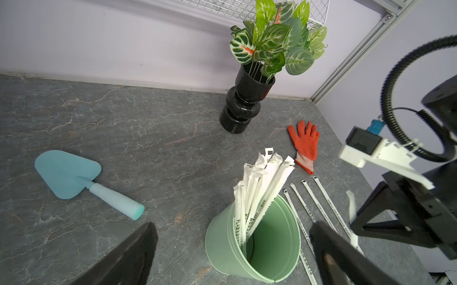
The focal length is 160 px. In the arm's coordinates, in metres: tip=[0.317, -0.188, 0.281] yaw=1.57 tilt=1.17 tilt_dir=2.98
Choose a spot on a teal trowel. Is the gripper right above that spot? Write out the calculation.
Teal trowel: pixel (67, 171)
Going straight down, the gripper lands at: (178, 262)
Error right in the picture ≈ -0.226 m
Error up in the picture ≈ 0.123 m
Picture right, in the arm's axes = (cos(yaw), sin(yaw)) = (cos(1.57), sin(1.57)) = (0.001, 1.000)
Picture up, in the arm's axes = (-sin(yaw), cos(yaw)) = (-1.000, 0.001)
Move = error right × picture right + error up × picture up = -0.226 × (0.001, 1.000) + 0.123 × (-1.000, 0.001) = (-0.123, -0.226) m
Target = tip + move = (0.317, -0.188) + (-0.123, -0.226) = (0.194, -0.414) m
Distance to move = √((-0.123)² + (-0.226)²) = 0.257 m
Lined up (within 0.02 m)? 0.257 ≥ 0.02, so no
